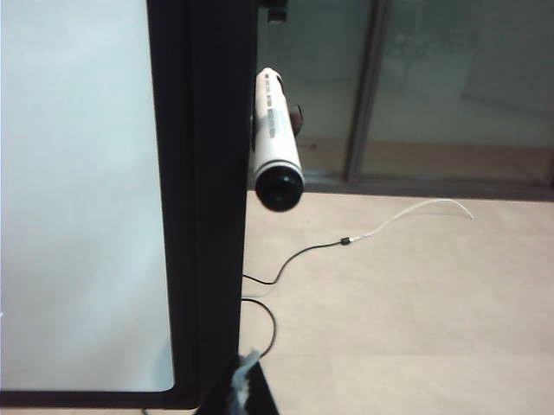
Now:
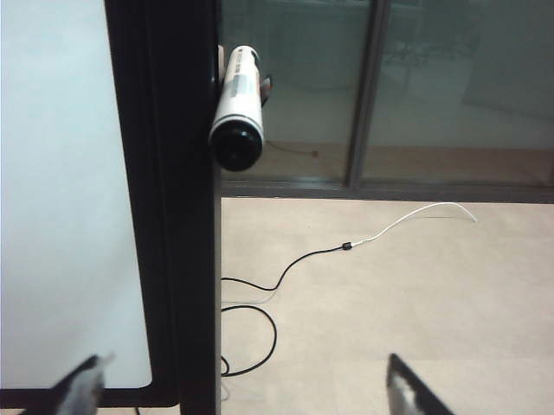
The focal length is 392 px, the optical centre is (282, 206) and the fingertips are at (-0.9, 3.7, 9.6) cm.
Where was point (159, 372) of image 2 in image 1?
[182, 376]
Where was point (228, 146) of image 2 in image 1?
[272, 190]
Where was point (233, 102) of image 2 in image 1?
[273, 144]
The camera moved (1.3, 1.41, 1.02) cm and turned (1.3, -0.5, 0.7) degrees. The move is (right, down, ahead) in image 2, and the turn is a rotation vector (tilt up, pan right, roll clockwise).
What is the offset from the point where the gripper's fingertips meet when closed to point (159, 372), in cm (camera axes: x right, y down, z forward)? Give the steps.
Same point in image 1: (182, 376)
Lens distortion: small
Corrected for the turn = (182, 376) rotated by (-1.3, 0.5, -0.7) degrees = (187, 387)
Disparity in x = 187 - 159 = 28 px
Pixels from centre = 187 - 282 = -95 px
Depth = (focal length * move right - pixels from centre * move ahead) / disparity = (392 * 1.3 - (-95) * 1.02) / 28 = (509.6 - (-96.9)) / 28 = 606.5 / 28 = 21.7 cm
Right of the camera = (x - centre x) * depth / focal length = (159 - 282) * 21.7 / 392 = -6.8 cm
Down from the camera = (y - centre y) * depth / focal length = (372 - 206) * 21.7 / 392 = 9.2 cm
From the fingertips = (right, down, depth) - fingertips = (-6.8, 9.2, 21.7) - (-0.9, 3.7, 9.6) = (-5.9, 5.5, 12.1) cm
Between the fingers? no
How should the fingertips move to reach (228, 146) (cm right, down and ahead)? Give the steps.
Same point in image 1: (272, 190)
Lens distortion: small
Corrected for the turn = (272, 190) rotated by (-1.3, 0.5, -0.7) degrees = (275, 199)
Disparity in y = 199 - 146 = 53 px
Pixels from centre = 199 - 206 = -7 px
Depth = (focal length * move down - pixels from centre * move ahead) / disparity = (392 * 1.41 - (-7) * 1.02) / 53 = (552.72 - (-7.14)) / 53 = 559.86 / 53 = 10.6 cm
Right of the camera = (x - centre x) * depth / focal length = (228 - 282) * 10.6 / 392 = -1.5 cm
Down from the camera = (y - centre y) * depth / focal length = (146 - 206) * 10.6 / 392 = -1.6 cm
From the fingertips = (right, down, depth) - fingertips = (-1.5, -1.6, 10.6) - (-0.9, 3.7, 9.6) = (-0.6, -5.3, 1.0) cm
Between the fingers? no
